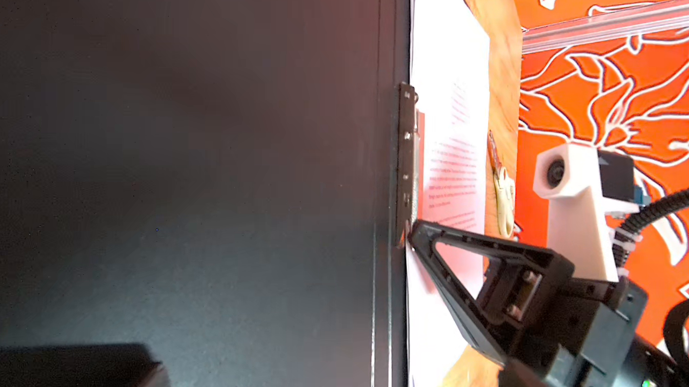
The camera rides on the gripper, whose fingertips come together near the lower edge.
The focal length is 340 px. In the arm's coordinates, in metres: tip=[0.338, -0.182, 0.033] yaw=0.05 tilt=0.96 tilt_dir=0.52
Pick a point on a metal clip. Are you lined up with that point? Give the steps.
Metal clip: pixel (407, 153)
Going straight down, the gripper lands at: (235, 339)
Error right in the image: about 0.138 m
Error up in the image: about 0.058 m
Image right, in the arm's axes = (cos(yaw), sin(yaw)) = (cos(0.05), sin(0.05)) = (0.999, 0.050)
Image up, in the arm's axes = (-sin(yaw), cos(yaw)) = (-0.050, 0.999)
Move = error right * image right + error up * image up = 0.138 * (0.999, 0.050) + 0.058 * (-0.050, 0.999) = (0.135, 0.065) m
Goal = tip + move = (0.338, -0.182) + (0.135, 0.065) = (0.473, -0.117) m
Length of the move = sqrt(0.135^2 + 0.065^2) = 0.150 m
Lined up (within 0.02 m)? 0.150 >= 0.02, so no
